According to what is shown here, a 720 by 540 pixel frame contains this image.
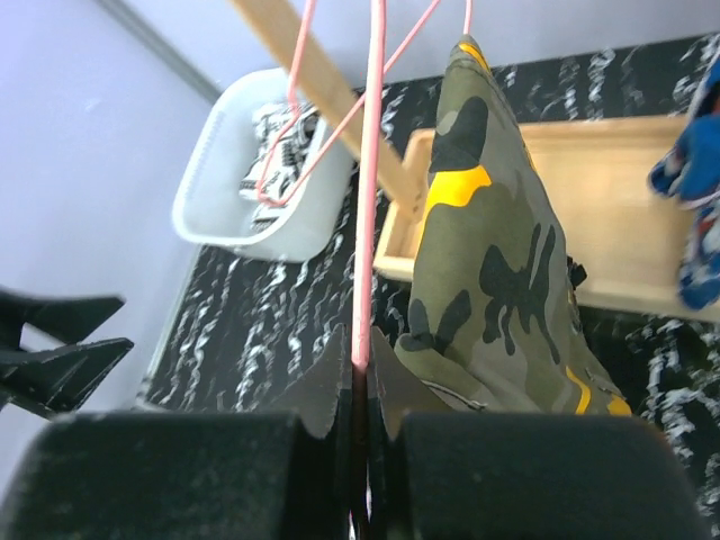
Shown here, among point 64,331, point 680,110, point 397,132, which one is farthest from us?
point 397,132

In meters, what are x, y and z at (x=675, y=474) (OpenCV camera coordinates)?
(0.022, 0.014, 0.031)

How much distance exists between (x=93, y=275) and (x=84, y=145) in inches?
9.51

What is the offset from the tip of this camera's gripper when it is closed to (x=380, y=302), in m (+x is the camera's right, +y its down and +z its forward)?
(0.027, 0.023, 0.538)

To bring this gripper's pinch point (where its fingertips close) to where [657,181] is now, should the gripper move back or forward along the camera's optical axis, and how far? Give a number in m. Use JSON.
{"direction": "forward", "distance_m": 0.293}

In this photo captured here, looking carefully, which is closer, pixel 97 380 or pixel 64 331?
pixel 97 380

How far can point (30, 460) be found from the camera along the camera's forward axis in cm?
3.2

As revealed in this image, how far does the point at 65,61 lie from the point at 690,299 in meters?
0.982

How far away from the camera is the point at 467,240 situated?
20.7 centimetres

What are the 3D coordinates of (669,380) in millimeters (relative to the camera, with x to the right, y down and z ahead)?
(336, 117, 479)

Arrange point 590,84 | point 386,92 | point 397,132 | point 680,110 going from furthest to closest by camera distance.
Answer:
point 386,92 → point 397,132 → point 590,84 → point 680,110

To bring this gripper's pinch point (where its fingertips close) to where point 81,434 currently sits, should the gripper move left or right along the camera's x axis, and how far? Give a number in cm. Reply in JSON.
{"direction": "left", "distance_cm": 2.0}

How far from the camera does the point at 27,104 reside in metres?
0.722

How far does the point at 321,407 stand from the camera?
80mm

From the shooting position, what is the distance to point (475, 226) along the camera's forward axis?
211mm

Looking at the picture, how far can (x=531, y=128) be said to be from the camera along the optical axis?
61.5 centimetres

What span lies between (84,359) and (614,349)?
56.1 cm

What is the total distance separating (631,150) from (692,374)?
0.958 ft

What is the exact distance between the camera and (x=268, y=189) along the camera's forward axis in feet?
2.693

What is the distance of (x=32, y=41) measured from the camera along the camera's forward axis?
71.9 cm

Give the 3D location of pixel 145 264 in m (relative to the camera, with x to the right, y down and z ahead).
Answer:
(-0.463, -0.021, 0.928)

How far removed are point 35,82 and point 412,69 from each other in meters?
0.644

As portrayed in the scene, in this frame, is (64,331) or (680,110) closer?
(64,331)

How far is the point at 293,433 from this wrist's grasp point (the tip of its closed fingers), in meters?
0.109

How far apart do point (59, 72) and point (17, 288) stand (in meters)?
0.379

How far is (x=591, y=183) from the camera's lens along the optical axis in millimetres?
591

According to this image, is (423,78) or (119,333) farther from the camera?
(119,333)
